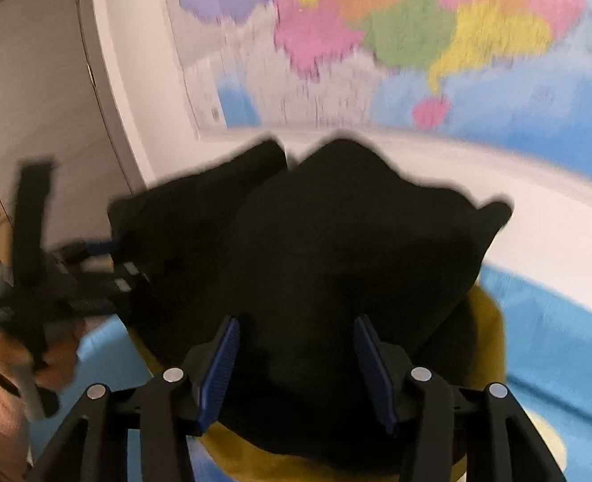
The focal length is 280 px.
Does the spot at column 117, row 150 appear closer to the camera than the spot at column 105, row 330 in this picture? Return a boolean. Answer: False
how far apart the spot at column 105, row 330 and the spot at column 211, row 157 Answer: Around 41.0 centimeters.
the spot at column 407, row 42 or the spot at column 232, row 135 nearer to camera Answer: The spot at column 407, row 42.
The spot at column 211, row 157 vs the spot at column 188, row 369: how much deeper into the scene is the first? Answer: Around 48.9 centimeters.
